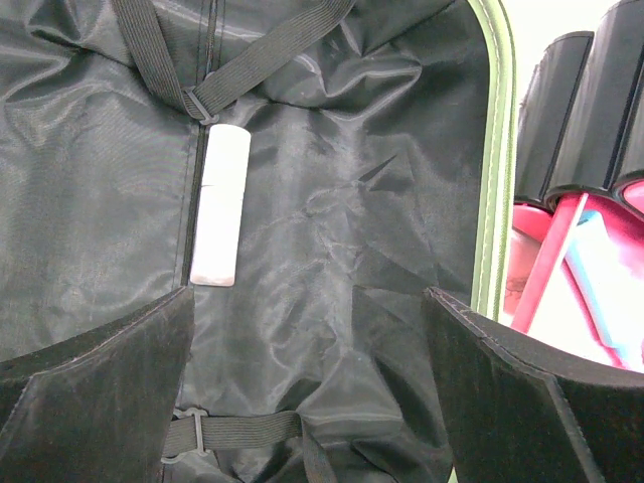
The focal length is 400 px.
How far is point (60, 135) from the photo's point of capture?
25.9cm

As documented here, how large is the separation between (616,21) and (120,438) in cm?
46.8

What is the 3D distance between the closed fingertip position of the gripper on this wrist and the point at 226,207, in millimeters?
163

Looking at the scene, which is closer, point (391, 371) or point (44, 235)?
point (44, 235)

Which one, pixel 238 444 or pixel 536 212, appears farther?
pixel 536 212

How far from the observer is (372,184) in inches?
13.21

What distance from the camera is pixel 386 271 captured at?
32.4cm

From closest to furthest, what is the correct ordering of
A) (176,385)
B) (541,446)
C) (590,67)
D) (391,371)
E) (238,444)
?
(541,446)
(176,385)
(238,444)
(391,371)
(590,67)

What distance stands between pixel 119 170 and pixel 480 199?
0.256 m

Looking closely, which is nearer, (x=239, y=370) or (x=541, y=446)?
(x=541, y=446)

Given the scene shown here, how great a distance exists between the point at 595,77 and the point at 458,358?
1.156 ft

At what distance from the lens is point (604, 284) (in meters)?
0.344

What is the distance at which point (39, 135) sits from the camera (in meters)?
0.256

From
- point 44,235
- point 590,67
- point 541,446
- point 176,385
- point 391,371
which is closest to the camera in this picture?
point 541,446

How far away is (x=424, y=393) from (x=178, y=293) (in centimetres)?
22.9

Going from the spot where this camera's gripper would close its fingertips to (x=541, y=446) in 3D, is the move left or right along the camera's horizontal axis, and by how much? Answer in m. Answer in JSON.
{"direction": "right", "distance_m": 0.044}

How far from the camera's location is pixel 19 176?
0.826ft

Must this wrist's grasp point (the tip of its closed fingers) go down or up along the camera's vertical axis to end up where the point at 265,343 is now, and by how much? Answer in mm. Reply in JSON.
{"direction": "down", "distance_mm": 56}

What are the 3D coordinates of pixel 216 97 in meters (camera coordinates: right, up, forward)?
(-0.079, 0.109, 0.286)

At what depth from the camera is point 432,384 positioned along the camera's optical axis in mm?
296

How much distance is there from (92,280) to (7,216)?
0.063 m

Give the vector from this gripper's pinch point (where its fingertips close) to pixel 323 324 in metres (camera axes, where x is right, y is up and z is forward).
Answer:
(0.005, -0.045, 0.171)

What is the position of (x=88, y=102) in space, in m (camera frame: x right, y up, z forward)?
(-0.159, 0.097, 0.262)

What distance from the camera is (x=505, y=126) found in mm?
270

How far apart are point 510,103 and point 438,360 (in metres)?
0.217

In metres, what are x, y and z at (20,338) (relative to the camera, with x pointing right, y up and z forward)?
(-0.196, -0.059, 0.251)

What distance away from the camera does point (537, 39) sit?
0.441m
